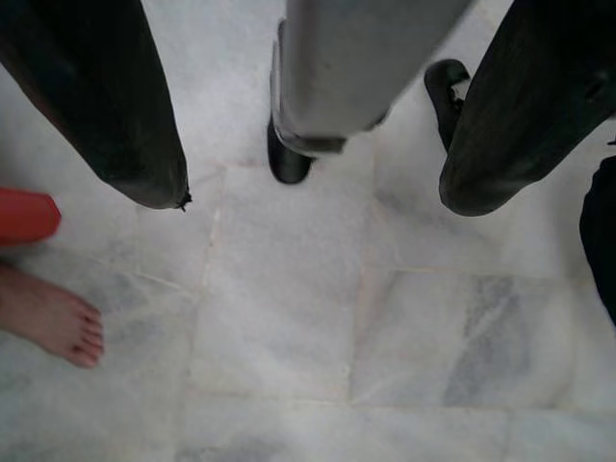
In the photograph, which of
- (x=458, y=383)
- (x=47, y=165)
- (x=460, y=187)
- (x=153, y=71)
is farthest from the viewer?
(x=458, y=383)

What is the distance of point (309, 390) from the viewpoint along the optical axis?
628 millimetres

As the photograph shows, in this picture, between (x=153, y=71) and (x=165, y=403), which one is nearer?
(x=153, y=71)

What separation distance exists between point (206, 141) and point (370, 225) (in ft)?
0.93

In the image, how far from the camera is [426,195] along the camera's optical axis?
0.62 m

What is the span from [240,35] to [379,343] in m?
0.53

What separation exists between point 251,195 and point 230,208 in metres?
0.04

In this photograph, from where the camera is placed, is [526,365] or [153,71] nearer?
[153,71]

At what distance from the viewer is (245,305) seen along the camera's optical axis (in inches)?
24.51

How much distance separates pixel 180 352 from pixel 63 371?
7.01 inches

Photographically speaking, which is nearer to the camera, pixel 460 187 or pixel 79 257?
pixel 460 187

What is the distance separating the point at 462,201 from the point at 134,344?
613mm

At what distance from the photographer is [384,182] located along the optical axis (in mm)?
613

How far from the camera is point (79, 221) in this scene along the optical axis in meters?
0.57

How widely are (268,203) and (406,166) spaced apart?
228 millimetres

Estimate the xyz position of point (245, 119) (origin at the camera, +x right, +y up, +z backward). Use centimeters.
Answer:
(-9.2, 17.7, -57.9)

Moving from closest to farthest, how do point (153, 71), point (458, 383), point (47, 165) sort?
1. point (153, 71)
2. point (47, 165)
3. point (458, 383)

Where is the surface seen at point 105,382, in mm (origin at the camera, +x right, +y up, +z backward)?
(-316, -227, -597)

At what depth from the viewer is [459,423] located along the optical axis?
0.67m

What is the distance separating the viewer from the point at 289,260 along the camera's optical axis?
0.61 meters

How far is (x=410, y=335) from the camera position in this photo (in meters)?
0.65

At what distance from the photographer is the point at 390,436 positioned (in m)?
0.65

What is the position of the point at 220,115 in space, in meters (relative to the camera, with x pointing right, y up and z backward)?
(-0.129, 0.183, -0.575)
